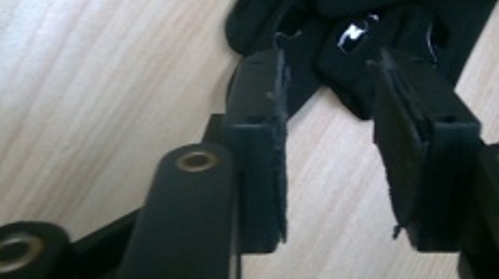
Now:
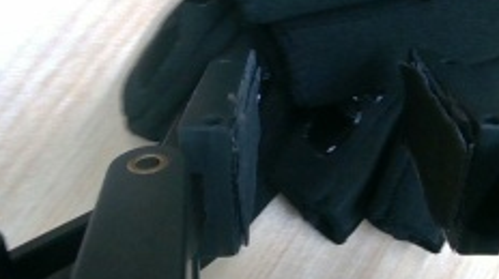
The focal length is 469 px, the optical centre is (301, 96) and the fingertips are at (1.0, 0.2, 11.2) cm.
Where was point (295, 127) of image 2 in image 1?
[328, 34]
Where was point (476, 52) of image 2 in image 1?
out of view
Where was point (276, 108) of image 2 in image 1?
[313, 27]
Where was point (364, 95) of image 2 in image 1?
[367, 13]
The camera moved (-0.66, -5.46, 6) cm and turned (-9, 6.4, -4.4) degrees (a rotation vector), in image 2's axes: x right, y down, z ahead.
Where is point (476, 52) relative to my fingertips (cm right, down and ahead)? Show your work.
In image 1: out of view, so can't triangulate
Depth by eye ≈ 11.9 cm
Right of the camera = (x - centre x) × depth / focal length = (476 - 301) × 11.9 / 469 = 4.4 cm
Down from the camera = (y - centre y) × depth / focal length = (52 - 96) × 11.9 / 469 = -1.1 cm
Offset = (right, down, depth) - fingertips = (4.4, -1.1, 11.9) - (1.0, 0.2, 11.2) = (3.4, -1.3, 0.7) cm
Is that point where the fingertips would close? maybe
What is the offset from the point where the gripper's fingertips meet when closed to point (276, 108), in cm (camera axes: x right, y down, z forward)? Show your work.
In image 1: (313, 27)
Lens distortion: small
Without the rotation = (313, 27) rotated by (9, -6.4, 4.4) degrees = (268, -52)
Disparity in y = -52 - 108 = -160 px
Pixels from centre = -52 - 96 = -148 px
Depth = (focal length × move down - pixels from centre × move ahead) / disparity = (469 × (-5.46) - (-148) × 6) / (-160) = (-2560.74 - (-888)) / (-160) = -1672.74 / (-160) = 10.5 cm
Right of the camera = (x - centre x) × depth / focal length = (276 - 301) × 10.5 / 469 = -0.6 cm
Down from the camera = (y - centre y) × depth / focal length = (108 - 96) × 10.5 / 469 = 0.3 cm
Offset = (right, down, depth) - fingertips = (-0.6, 0.3, 10.5) - (1.0, 0.2, 11.2) = (-1.6, 0.1, -0.7) cm
Is that point where the fingertips would close? yes
